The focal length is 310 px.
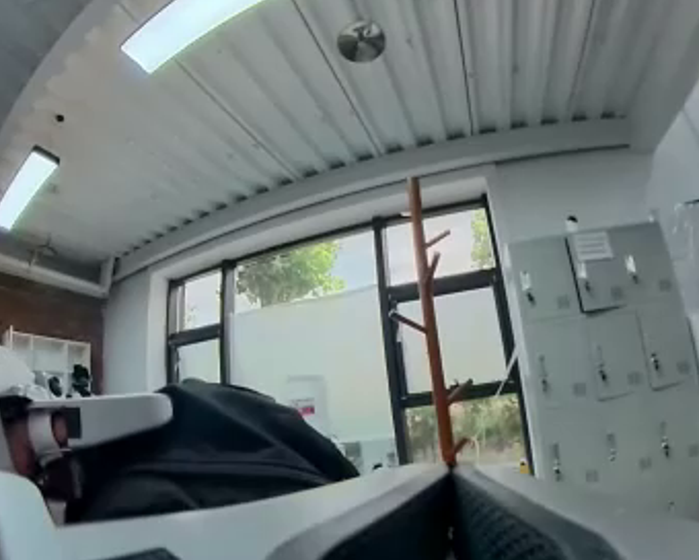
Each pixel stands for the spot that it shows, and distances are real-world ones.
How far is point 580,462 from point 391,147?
2429 millimetres

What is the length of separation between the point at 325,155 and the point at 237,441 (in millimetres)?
2486

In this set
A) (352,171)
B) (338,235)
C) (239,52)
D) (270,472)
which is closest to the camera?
(270,472)

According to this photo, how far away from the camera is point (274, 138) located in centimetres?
226.4

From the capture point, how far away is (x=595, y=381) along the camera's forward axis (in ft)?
3.603

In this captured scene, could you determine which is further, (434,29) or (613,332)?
(434,29)

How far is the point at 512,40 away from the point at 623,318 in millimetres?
1680

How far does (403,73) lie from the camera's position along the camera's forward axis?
5.596 feet

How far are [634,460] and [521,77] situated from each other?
2336 mm

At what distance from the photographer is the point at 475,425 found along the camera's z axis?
195.8cm

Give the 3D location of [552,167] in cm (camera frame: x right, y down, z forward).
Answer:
(145.2, -89.5, 193.5)

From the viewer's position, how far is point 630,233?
1.184 m

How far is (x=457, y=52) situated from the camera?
59.61 inches

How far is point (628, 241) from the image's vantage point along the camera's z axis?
1.179 m

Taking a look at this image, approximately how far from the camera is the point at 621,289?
1.139 metres

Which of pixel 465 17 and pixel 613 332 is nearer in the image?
pixel 613 332

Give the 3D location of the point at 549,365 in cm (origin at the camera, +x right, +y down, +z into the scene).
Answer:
(93.1, 40.8, 122.2)

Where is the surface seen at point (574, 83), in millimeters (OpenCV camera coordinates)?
(1380, -1391, 1537)

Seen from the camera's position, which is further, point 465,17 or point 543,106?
point 543,106

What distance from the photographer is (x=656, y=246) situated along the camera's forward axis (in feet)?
3.605

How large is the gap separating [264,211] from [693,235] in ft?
10.489

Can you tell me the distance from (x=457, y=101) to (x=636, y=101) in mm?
1361

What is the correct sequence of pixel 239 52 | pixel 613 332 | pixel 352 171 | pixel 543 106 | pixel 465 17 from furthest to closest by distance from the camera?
pixel 352 171, pixel 543 106, pixel 239 52, pixel 465 17, pixel 613 332
